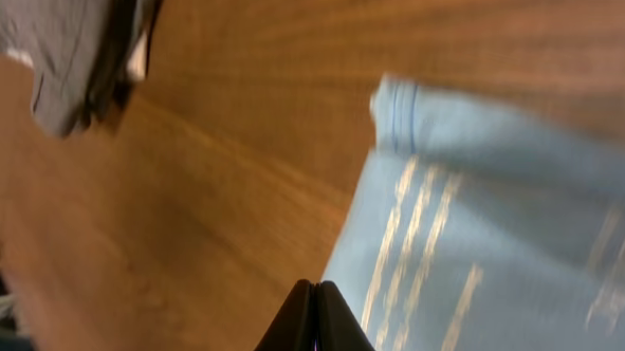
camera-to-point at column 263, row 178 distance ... 24.0 centimetres
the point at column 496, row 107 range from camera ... 15.2 centimetres
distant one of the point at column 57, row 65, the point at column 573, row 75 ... the point at column 57, row 65
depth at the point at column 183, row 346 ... 29.5 centimetres
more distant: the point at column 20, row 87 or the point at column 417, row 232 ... the point at column 20, row 87
